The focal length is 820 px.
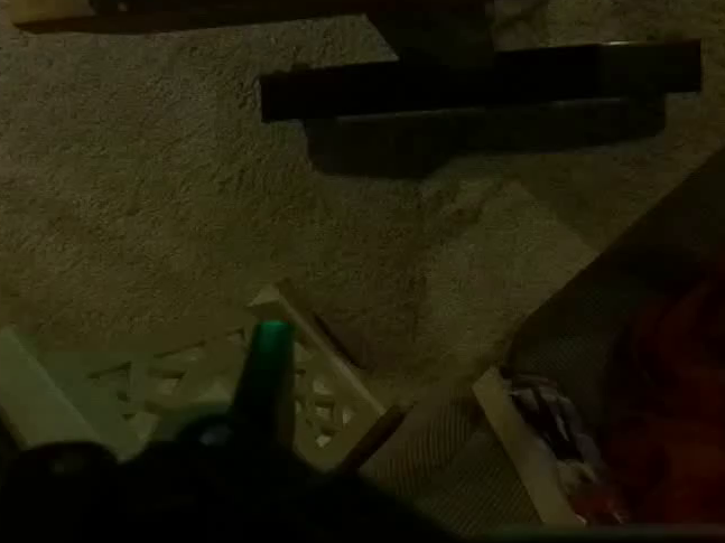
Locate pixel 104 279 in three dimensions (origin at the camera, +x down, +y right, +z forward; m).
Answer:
(0.013, -0.439, 1.403)

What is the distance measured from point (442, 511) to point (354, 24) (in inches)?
33.19

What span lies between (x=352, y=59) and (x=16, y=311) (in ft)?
2.40

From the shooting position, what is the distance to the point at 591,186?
1234mm

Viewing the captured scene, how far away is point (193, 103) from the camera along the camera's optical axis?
1.35m

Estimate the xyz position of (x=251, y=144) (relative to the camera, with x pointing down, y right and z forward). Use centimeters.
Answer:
(-20.7, -18.1, 133.7)

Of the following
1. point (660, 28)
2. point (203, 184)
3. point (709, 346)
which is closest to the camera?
point (709, 346)

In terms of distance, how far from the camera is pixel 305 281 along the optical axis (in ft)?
4.37

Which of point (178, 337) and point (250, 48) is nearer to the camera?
point (178, 337)

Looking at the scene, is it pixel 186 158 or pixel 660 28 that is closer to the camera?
pixel 660 28

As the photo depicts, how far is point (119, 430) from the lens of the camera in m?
0.64

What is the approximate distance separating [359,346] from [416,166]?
0.989ft

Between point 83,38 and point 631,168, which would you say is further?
point 83,38

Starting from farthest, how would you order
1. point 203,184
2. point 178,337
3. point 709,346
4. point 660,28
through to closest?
point 203,184
point 660,28
point 178,337
point 709,346

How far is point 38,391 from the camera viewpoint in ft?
1.99

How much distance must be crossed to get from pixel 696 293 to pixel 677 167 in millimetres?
483

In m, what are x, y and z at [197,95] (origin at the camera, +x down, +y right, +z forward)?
(-0.290, -0.272, 1.350)

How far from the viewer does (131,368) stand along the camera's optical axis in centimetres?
74.5

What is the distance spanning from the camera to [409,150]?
4.213 ft

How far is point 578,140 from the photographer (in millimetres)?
1234

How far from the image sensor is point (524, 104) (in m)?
1.15

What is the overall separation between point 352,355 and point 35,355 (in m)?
0.75

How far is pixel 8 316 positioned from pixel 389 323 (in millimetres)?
677
